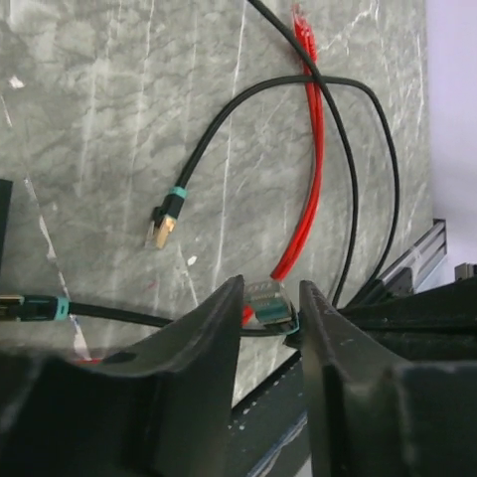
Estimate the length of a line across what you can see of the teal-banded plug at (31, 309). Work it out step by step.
True size ≈ 1.2 cm
Endpoints: (31, 295), (31, 321)
Size in the image = 321 − 295 = 26 px
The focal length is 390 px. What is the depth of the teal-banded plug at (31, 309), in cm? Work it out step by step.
Depth = focal length × true size ÷ size in the image = 390 × 1.2 ÷ 26 = 18.0 cm
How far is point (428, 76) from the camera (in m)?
0.61
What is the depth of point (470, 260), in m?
0.73
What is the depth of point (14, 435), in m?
0.03
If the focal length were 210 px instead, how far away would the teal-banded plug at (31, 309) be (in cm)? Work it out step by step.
Depth = focal length × true size ÷ size in the image = 210 × 1.2 ÷ 26 = 9.7 cm
